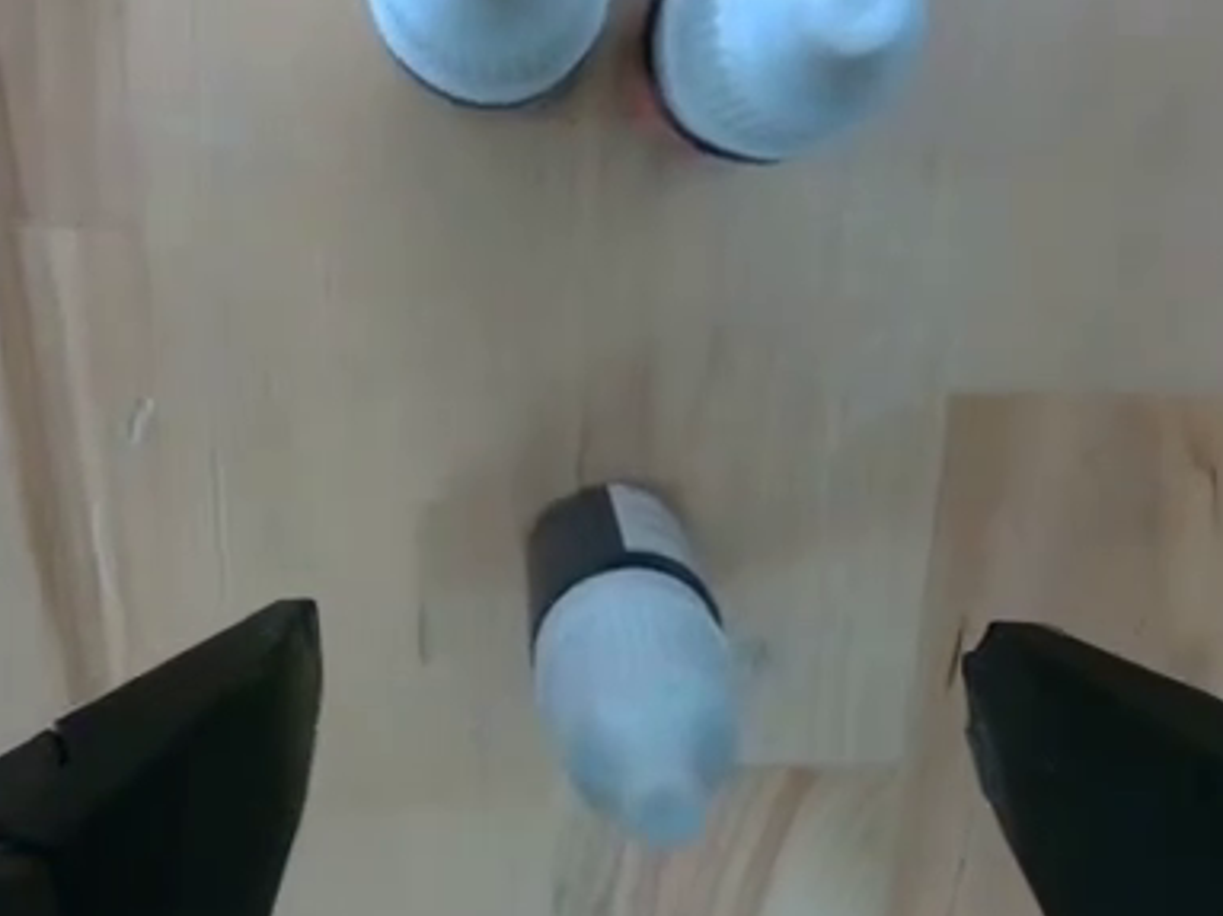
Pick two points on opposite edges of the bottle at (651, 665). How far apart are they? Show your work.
Actual size ≈ 1.7 cm
Edge pixels: (533, 672), (731, 661)
Size in the image = √((731 − 533)² + (672 − 661)²) = 198 px
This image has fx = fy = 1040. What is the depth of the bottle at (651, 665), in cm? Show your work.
Distance from the camera = focal length × actual size ÷ size in the image = 1040 × 1.7 ÷ 198 = 8.9 cm
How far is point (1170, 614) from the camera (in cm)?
12.5
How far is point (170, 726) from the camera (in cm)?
7.5
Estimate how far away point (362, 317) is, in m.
0.110
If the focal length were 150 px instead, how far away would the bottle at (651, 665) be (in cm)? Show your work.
Distance from the camera = focal length × actual size ÷ size in the image = 150 × 1.7 ÷ 198 = 1.3 cm
